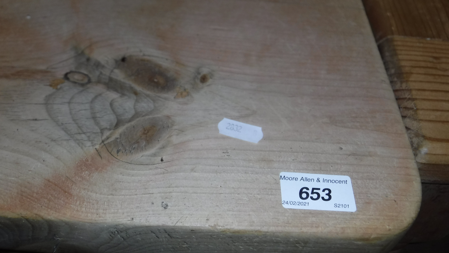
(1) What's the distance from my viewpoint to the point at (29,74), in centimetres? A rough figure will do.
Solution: 29 centimetres
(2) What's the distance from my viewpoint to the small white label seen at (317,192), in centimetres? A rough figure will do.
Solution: 24 centimetres
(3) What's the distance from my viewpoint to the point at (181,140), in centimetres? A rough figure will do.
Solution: 26 centimetres
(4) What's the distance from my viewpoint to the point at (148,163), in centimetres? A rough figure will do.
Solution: 25 centimetres
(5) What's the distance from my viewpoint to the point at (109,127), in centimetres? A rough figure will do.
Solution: 27 centimetres
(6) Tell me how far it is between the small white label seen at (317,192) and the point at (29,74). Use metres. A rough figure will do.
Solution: 0.17 metres
